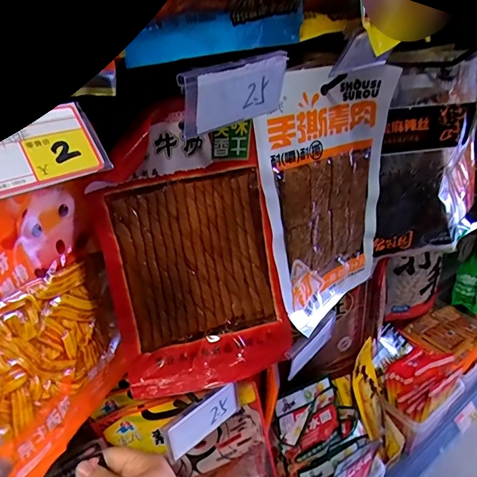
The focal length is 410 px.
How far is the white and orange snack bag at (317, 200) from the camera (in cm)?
42.0
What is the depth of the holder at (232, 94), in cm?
26.6
